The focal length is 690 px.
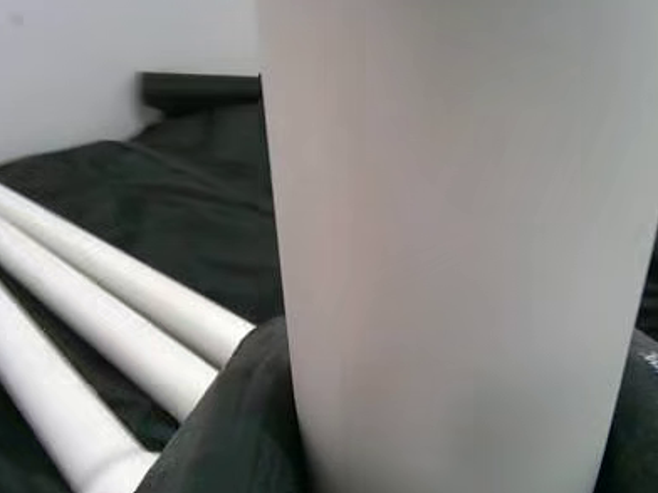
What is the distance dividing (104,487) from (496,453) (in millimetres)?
326

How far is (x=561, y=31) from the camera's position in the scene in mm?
51

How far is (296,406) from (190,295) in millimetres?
427

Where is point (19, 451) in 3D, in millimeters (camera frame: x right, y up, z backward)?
(-173, -115, -386)

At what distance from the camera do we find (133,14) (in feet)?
2.783

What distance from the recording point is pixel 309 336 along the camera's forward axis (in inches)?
2.42

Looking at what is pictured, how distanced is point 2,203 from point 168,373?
29.0cm

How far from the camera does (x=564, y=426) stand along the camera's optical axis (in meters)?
0.058

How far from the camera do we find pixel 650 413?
0.205 ft

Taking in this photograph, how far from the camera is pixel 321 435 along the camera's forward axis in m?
0.065

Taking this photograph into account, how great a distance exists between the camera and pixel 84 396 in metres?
0.401

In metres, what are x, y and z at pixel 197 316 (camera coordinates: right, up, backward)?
(-0.088, -0.048, -0.467)

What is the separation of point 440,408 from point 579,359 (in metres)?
0.012

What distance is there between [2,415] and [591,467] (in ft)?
1.362

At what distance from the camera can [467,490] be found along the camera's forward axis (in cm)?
5.9

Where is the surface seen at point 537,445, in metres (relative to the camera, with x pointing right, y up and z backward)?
(0.018, -0.017, -0.058)

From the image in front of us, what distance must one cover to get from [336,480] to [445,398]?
16 millimetres

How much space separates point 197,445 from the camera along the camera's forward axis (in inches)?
2.49
